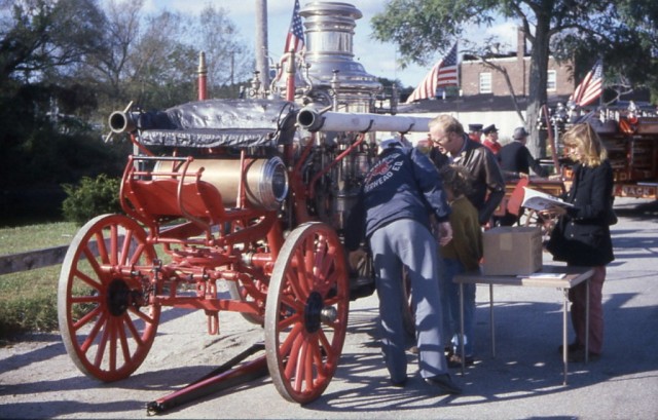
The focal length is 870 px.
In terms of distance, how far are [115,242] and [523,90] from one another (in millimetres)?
56531

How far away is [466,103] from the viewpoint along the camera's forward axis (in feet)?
183

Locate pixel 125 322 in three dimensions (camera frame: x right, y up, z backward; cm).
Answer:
(-153, -85, -652)

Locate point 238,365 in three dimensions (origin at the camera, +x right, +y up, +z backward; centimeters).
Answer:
(-70, -120, -667)

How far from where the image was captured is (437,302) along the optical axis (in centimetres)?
598

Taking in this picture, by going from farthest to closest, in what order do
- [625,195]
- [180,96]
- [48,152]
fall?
[180,96], [48,152], [625,195]

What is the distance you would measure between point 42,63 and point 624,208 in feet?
74.8

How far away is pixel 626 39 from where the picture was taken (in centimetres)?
2403

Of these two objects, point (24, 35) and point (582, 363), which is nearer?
point (582, 363)

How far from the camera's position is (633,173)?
62.6 ft

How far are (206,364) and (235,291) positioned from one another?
0.89 m

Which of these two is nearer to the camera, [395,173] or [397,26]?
[395,173]

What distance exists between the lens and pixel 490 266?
6445 millimetres

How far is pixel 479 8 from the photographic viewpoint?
76.2 ft

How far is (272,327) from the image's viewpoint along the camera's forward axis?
530 cm

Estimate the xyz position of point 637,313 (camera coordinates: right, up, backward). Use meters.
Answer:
(3.09, -1.04, -8.65)

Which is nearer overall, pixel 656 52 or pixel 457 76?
pixel 457 76

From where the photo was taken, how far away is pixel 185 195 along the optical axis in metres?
5.55

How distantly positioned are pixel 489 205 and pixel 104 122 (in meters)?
28.5

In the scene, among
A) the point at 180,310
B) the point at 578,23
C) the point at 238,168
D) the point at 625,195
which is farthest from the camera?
the point at 578,23

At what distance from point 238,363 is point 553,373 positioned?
94.0 inches

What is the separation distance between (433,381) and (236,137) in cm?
213

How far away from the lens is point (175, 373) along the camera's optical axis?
6594 millimetres
